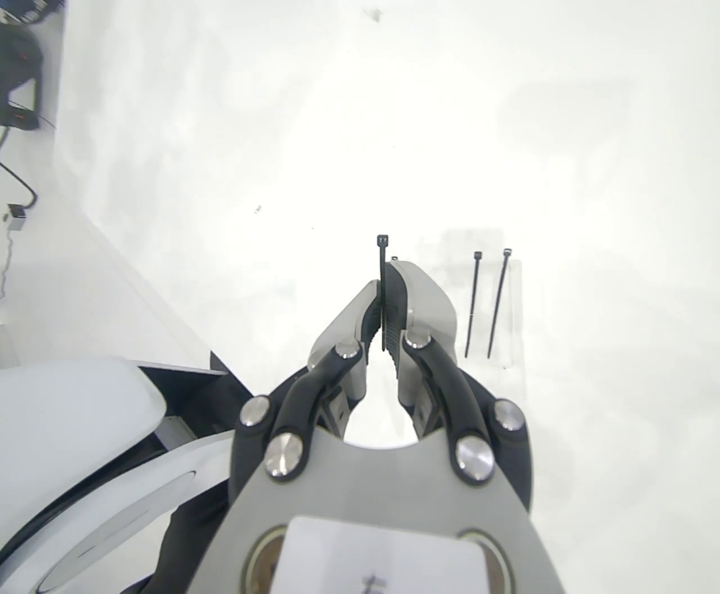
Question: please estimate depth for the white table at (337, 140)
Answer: roughly 0.234 metres

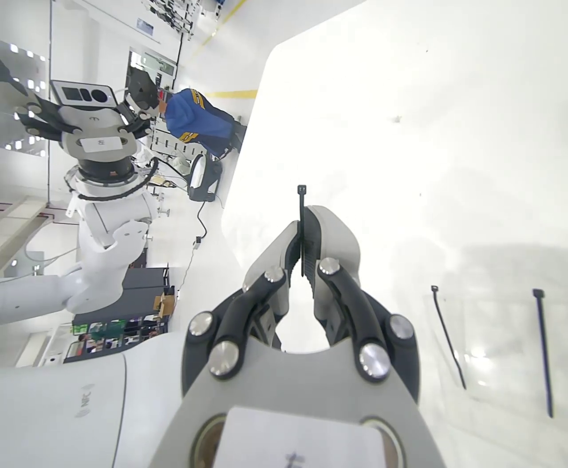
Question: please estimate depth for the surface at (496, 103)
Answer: roughly 0.179 metres

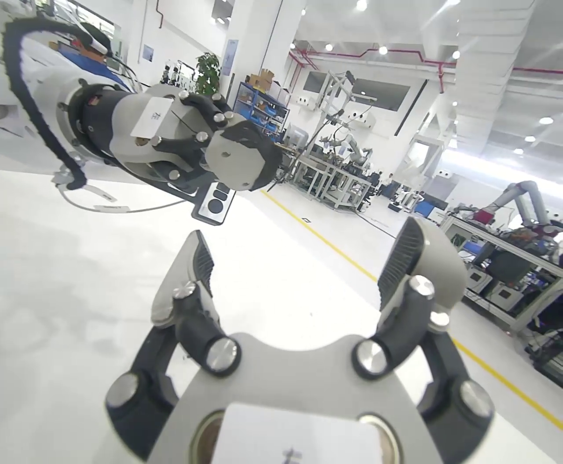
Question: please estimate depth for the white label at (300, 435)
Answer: roughly 0.044 metres

